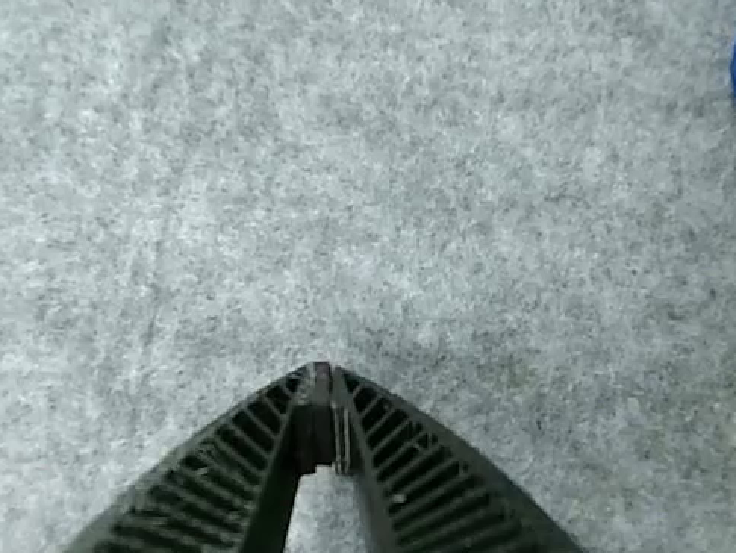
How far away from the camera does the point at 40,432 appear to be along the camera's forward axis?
139 mm

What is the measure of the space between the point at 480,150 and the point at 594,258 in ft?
0.097

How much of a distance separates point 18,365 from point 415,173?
0.292ft

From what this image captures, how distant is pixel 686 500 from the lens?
0.125 meters

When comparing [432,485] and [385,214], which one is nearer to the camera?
[432,485]

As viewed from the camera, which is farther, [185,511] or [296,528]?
[296,528]

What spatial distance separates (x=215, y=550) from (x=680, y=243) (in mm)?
96

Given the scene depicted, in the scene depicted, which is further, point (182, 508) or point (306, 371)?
point (306, 371)

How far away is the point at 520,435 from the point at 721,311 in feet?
0.140

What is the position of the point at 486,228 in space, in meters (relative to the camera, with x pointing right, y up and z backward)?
(0.023, 0.009, -0.132)

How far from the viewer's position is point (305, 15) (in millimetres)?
138

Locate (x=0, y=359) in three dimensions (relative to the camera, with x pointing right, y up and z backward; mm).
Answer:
(-75, -17, -140)

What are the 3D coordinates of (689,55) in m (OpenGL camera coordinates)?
(0.060, 0.041, -0.130)

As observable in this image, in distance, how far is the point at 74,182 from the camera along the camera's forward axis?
141 mm

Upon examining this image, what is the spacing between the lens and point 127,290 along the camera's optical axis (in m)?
0.138

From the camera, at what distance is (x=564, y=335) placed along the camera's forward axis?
0.423 ft

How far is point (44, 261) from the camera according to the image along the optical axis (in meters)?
0.140

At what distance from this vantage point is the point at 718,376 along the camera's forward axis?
126mm

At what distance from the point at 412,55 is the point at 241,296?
5.8cm

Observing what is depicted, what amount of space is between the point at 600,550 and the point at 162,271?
0.098 m

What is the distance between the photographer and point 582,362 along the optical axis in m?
0.128
